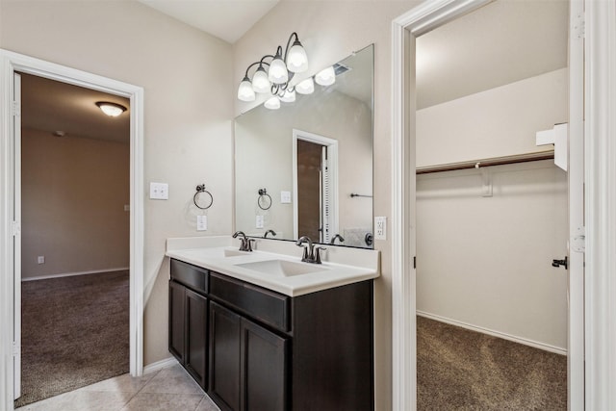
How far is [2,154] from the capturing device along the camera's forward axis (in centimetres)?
164

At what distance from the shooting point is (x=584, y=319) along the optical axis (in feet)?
2.96

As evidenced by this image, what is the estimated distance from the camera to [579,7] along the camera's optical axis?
943 millimetres

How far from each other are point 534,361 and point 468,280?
811 mm

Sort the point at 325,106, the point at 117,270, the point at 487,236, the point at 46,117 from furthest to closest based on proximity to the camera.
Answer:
the point at 117,270 → the point at 46,117 → the point at 487,236 → the point at 325,106

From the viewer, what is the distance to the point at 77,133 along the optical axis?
16.8 ft

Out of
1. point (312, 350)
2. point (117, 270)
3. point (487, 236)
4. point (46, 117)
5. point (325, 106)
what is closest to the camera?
point (312, 350)

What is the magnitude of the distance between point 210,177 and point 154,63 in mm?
929

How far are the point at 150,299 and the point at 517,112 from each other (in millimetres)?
3339

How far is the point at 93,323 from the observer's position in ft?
9.71

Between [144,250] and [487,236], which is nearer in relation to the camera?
[144,250]

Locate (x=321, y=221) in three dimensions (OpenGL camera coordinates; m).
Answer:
(0.09, -0.10, -1.87)

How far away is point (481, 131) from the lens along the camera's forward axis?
2.77 m

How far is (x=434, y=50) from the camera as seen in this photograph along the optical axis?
2047 mm

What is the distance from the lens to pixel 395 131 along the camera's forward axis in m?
1.43

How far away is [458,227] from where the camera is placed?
2980 millimetres

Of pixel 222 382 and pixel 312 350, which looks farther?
pixel 222 382

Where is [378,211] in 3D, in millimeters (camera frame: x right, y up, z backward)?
(357, -29, -1497)

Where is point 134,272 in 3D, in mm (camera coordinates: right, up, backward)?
(-1229, -477, -2098)

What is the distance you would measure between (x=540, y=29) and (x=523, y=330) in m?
2.31

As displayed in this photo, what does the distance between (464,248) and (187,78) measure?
2956 mm

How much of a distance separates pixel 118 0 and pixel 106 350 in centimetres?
263

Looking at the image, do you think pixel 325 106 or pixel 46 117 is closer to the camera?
pixel 325 106
